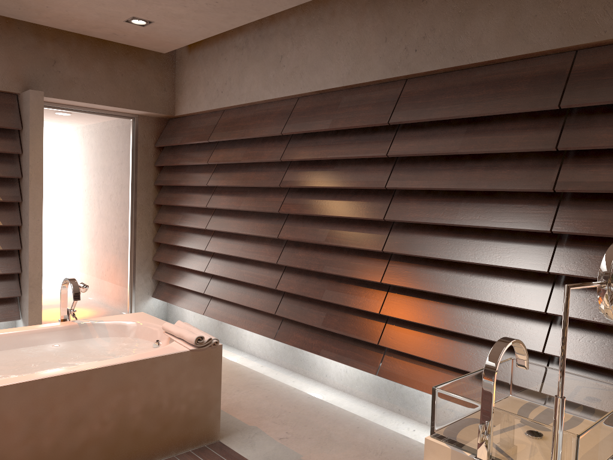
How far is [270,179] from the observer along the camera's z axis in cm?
398

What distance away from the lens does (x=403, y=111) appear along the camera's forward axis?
10.1 ft

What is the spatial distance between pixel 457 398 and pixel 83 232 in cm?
441

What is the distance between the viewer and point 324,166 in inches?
143

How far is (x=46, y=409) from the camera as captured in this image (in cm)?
213

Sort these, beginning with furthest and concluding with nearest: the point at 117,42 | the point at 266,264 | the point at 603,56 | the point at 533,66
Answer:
the point at 117,42, the point at 266,264, the point at 533,66, the point at 603,56

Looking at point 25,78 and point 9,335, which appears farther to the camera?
point 25,78

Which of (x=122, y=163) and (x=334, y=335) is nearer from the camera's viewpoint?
(x=334, y=335)

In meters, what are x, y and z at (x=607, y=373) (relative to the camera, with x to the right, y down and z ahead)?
(1.33, 0.63, 2.35)

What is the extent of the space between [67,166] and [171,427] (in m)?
3.10

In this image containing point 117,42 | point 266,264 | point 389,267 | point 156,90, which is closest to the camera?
point 389,267

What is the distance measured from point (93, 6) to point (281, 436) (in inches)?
119

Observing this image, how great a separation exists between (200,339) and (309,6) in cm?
245

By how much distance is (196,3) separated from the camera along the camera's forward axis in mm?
3476

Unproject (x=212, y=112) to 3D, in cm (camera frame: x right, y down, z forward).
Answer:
(-85, -106, 480)

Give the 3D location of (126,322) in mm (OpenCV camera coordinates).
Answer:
(-1053, 539, 3096)

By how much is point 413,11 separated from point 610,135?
4.46ft

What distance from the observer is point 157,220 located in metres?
5.29

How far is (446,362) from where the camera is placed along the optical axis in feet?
9.40

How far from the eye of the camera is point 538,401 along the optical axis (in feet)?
4.92

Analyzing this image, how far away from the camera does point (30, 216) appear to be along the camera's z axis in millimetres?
4104

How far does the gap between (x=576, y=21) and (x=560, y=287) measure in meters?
1.22

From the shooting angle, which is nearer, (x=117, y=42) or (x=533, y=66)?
(x=533, y=66)
